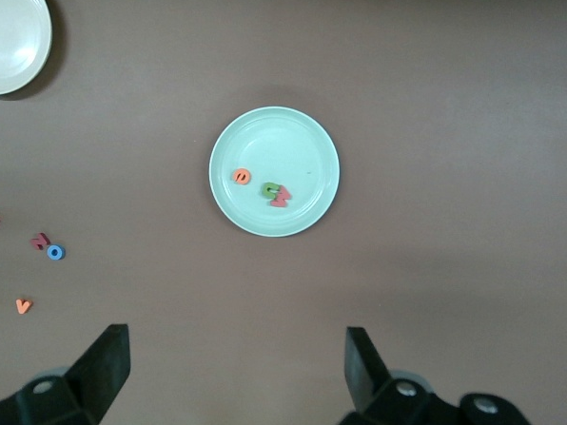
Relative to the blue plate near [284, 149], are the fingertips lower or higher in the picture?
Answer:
lower
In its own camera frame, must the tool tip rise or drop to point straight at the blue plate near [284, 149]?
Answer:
up
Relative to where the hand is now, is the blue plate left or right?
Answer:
right
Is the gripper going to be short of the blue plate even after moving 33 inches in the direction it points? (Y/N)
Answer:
N
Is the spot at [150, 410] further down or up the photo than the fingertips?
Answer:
down
